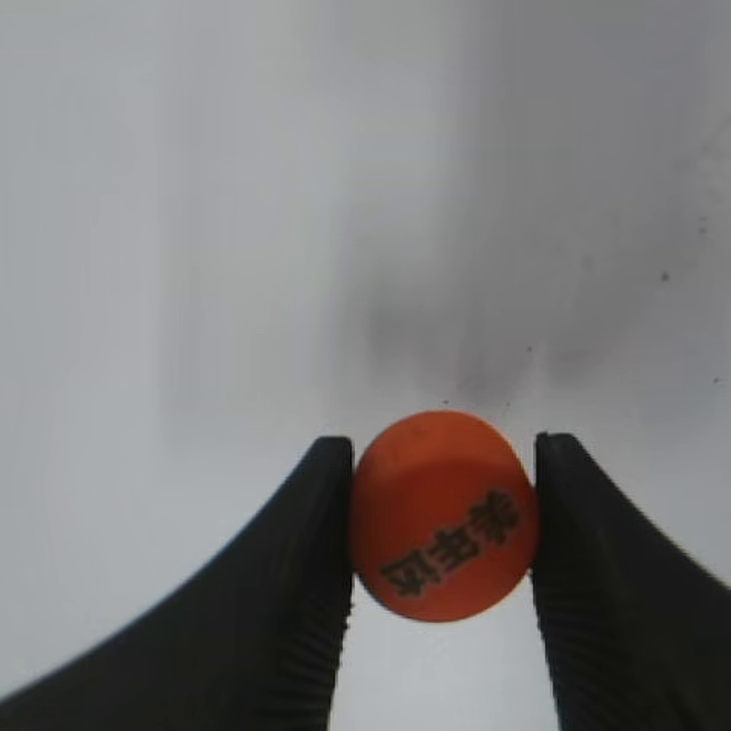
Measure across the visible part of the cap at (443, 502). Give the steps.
True size ≈ 3.1 cm
Edge pixels: (443, 410), (443, 622)
Apparent size = 622 - 410 = 212 px
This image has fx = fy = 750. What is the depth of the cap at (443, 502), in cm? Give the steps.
Distance = focal length · true size / apparent size = 750 · 3.1 / 212 = 11.0 cm
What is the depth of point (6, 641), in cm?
16.2
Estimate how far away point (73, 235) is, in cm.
14.6
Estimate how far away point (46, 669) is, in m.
0.162
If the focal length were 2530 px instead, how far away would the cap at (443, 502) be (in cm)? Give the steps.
Distance = focal length · true size / apparent size = 2530 · 3.1 / 212 = 37.0 cm
